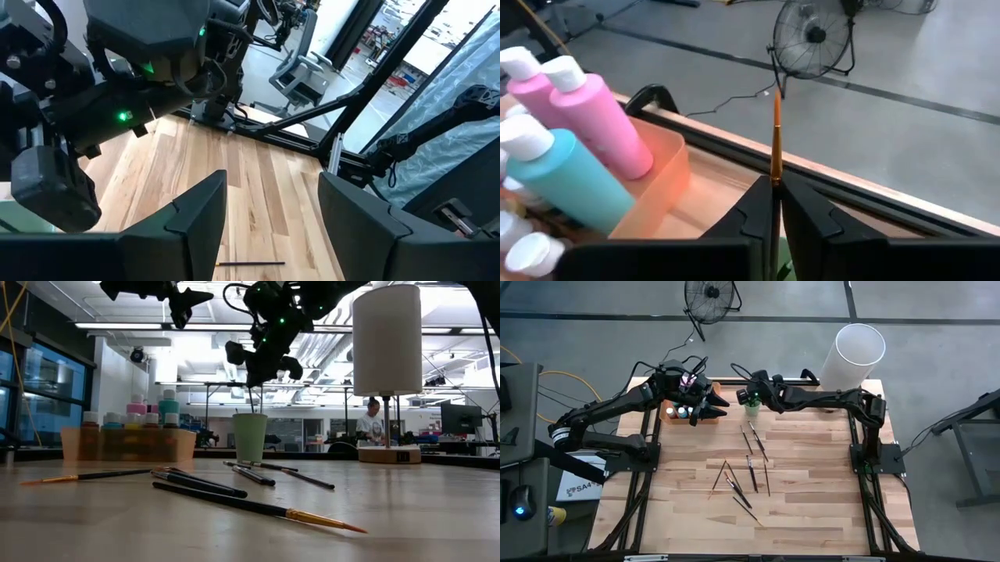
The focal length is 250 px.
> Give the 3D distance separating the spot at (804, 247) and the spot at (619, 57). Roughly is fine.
2.5 m
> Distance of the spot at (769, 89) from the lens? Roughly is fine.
1.8 m
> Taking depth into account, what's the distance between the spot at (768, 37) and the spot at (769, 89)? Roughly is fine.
0.7 m
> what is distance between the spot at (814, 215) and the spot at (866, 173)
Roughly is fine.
1.4 m
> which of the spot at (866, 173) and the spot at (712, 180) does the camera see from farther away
the spot at (866, 173)
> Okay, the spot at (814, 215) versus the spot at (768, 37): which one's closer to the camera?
the spot at (814, 215)
